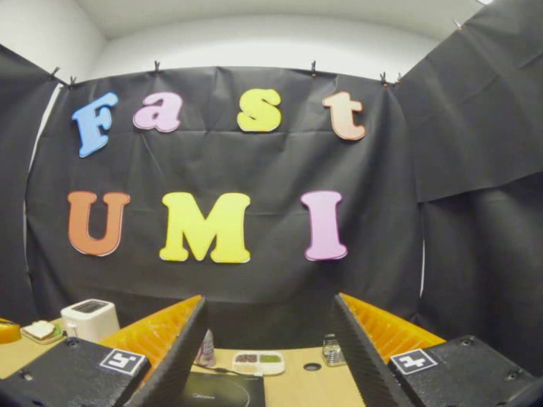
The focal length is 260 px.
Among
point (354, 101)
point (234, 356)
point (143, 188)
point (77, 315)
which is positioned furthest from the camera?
point (354, 101)

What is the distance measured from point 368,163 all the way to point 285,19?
1.753 metres

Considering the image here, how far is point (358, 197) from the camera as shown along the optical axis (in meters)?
0.982

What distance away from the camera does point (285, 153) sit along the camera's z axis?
3.399ft

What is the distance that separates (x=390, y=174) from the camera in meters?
1.008

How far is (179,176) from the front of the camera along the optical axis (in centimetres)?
99.6

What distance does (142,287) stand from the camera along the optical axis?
0.876 metres

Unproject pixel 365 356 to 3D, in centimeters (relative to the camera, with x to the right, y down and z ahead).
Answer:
(4.1, 7.4, 8.2)

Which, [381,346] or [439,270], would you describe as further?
[439,270]

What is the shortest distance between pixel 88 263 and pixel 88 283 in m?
0.098

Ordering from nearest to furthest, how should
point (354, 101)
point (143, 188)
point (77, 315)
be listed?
point (77, 315), point (143, 188), point (354, 101)

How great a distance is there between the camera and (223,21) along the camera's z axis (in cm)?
160.0

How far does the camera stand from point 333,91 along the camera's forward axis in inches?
44.44

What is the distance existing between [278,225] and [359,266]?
382 millimetres

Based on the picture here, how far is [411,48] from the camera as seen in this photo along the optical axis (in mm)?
1551

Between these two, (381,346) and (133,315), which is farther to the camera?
(133,315)

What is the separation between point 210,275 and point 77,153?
89.7cm

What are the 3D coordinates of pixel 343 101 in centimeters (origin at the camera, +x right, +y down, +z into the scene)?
(35.6, -56.6, 110.4)

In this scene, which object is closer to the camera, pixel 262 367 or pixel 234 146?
pixel 262 367

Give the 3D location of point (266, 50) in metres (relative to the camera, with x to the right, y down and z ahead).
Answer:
(-0.030, -1.250, 1.478)

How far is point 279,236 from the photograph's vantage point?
0.954 metres

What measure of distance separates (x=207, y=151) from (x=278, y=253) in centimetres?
56.6

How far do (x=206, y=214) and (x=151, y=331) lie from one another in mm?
895
